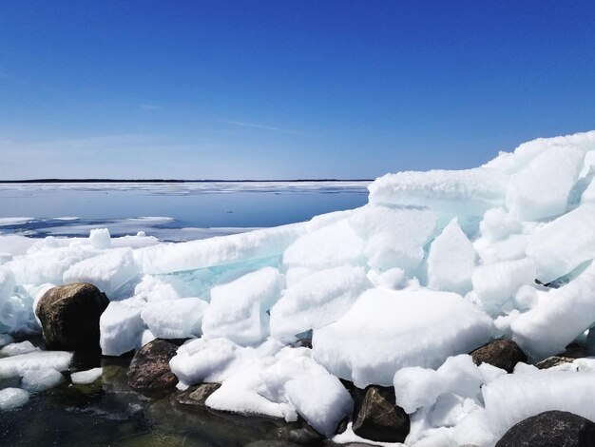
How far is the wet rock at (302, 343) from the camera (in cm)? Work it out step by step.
Endpoints: (291, 344), (312, 346)
Physical span: about 20.3 cm
Span in pixels = sqrt((312 - 291)^2 + (346 - 344)^2) = 21 px
Focal length: about 450 px
Distance = focal length * physical span / span in pixels = 450 * 20.3 / 21 = 435.0 cm
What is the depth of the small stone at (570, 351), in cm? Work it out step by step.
Endpoints: (558, 355), (584, 348)
Physical span: about 22.1 cm
Span in pixels = sqrt((584 - 558)^2 + (355 - 348)^2) = 27 px
Distance = focal length * physical span / span in pixels = 450 * 22.1 / 27 = 368.3 cm
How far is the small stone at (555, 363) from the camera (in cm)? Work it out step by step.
Endpoints: (537, 368), (575, 358)
Physical span: about 30.1 cm
Span in pixels = sqrt((575 - 537)^2 + (368 - 358)^2) = 39 px
Distance = focal length * physical span / span in pixels = 450 * 30.1 / 39 = 347.3 cm
